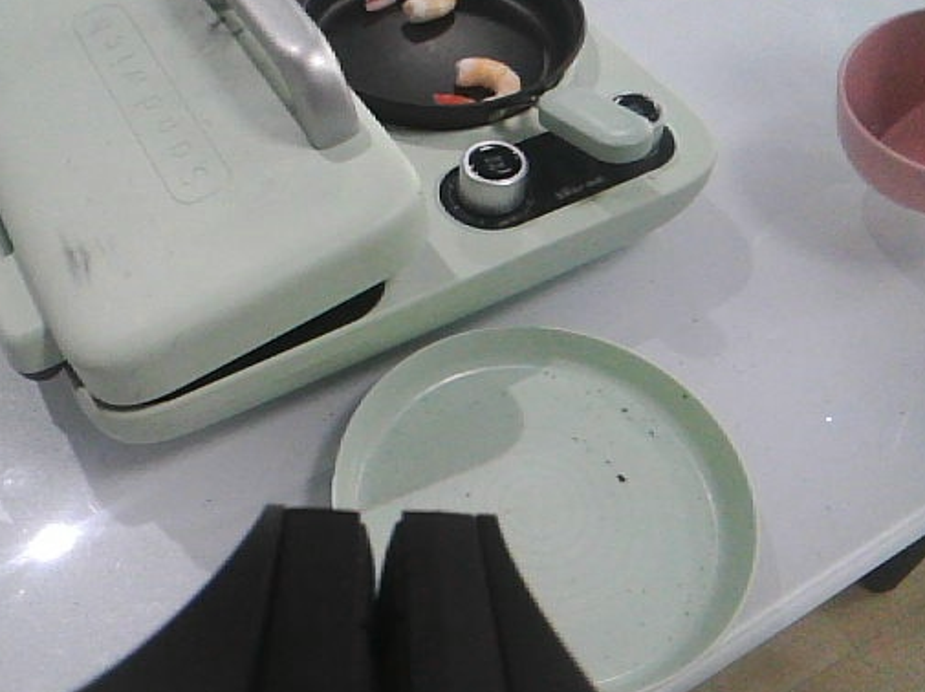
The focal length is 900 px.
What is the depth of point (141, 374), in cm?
35.6
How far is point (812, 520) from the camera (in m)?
0.413
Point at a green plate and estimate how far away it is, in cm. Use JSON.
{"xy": [610, 476], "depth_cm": 41.9}
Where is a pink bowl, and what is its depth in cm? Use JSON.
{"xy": [903, 74], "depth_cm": 54.7}
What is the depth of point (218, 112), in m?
0.402
